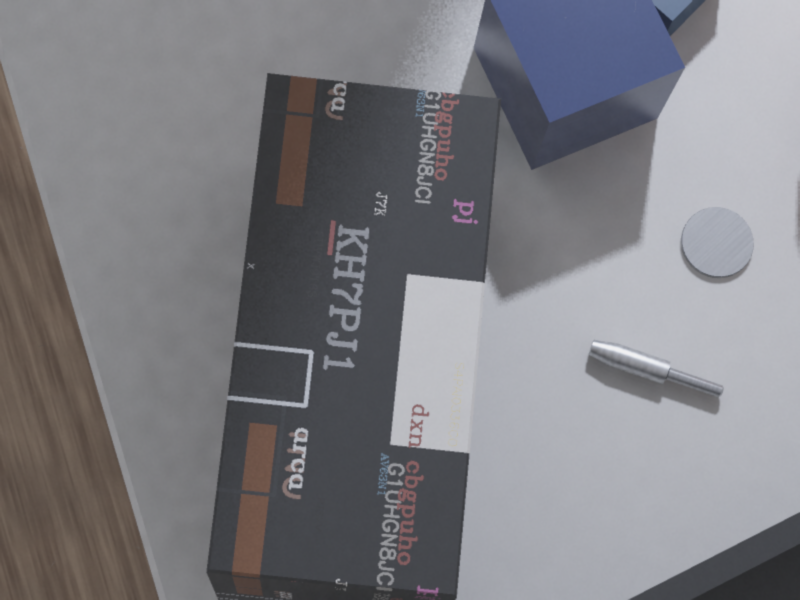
Prompt: So how far away from us is the point at 275,481 in this picture?
Response: 49.1 cm

Prompt: Please determine how far apart the point at 496,263 and the coin located at 717,242 are.
Response: 7.0 cm

Prompt: Range to the plug located at 649,366?
Response: 57.7 cm

Prompt: the box located at 355,345 or the coin located at 717,242 nearer to camera
Response: the box

